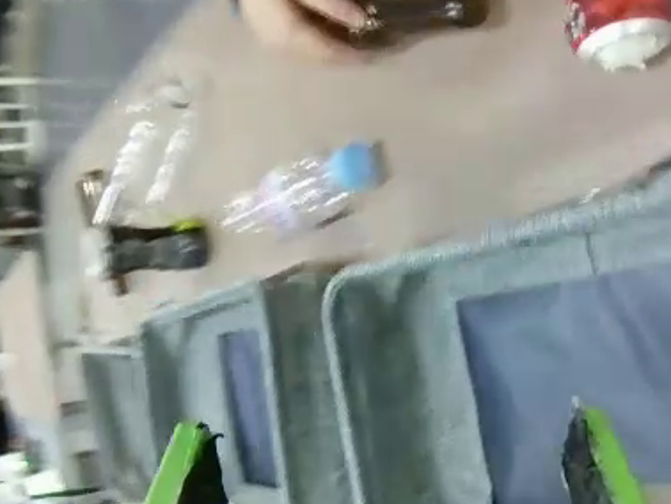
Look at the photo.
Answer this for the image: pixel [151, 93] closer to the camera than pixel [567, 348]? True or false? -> False.
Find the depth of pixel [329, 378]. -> About 17.6 inches.
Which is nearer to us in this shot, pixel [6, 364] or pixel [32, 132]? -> Pixel [6, 364].
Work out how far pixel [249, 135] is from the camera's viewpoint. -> About 24.3 inches.
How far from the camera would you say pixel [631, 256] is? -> About 12.2 inches.
